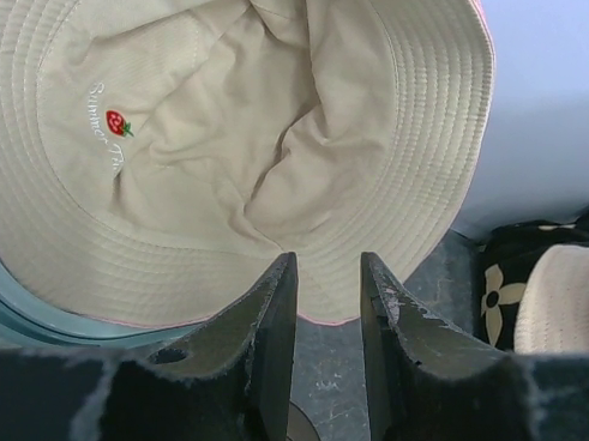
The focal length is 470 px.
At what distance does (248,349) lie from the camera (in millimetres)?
80

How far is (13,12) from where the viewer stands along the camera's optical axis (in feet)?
0.649

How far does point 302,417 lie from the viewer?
1.455 ft

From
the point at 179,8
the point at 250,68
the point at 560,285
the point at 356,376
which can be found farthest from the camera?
the point at 356,376

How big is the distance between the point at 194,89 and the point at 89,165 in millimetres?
89

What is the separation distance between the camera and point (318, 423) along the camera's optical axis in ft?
1.577

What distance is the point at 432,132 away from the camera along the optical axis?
11.55 inches

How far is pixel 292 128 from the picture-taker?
33.8 cm

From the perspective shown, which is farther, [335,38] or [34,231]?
[335,38]

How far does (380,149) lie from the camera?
0.308 metres

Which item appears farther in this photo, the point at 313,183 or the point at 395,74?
the point at 313,183

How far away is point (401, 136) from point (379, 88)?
0.112 feet

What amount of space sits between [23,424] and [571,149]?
0.740 metres

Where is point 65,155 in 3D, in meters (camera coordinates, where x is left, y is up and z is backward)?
(0.109, 0.031, -0.231)

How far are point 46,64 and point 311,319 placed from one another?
0.173 metres

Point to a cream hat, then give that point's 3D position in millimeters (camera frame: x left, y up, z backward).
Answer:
(221,97), at (50, 86, -327)

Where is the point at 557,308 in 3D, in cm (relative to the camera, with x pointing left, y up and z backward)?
(-12.3, -4.1, -21.0)

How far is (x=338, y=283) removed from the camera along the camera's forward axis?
279 mm
